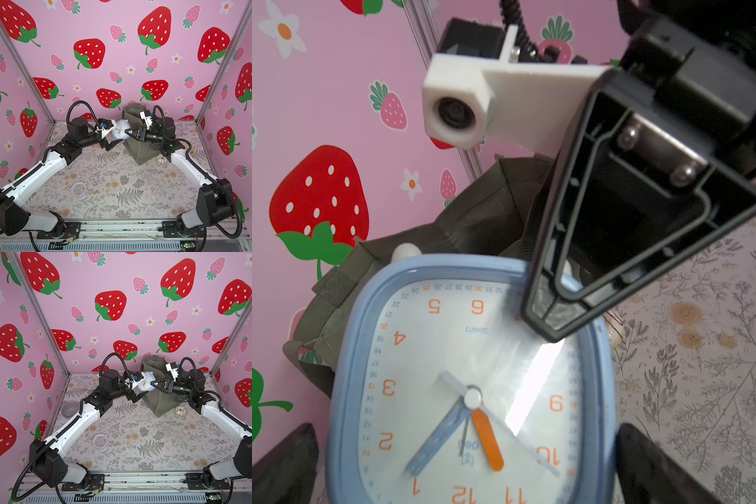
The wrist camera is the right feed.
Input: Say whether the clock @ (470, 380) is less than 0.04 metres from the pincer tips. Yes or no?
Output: yes
